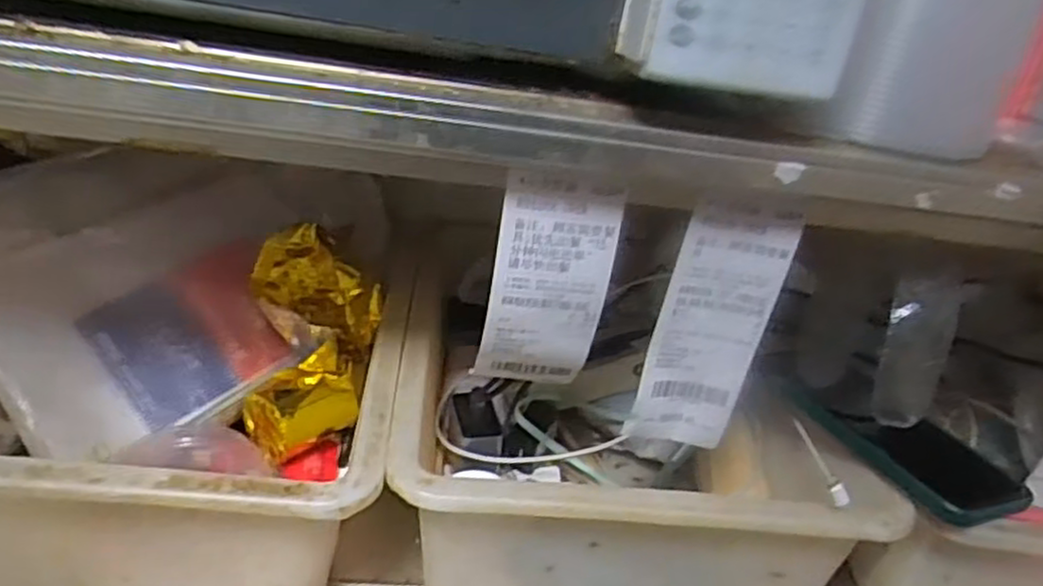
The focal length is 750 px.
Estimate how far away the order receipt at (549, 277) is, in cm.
36.6
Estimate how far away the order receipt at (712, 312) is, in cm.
38.2
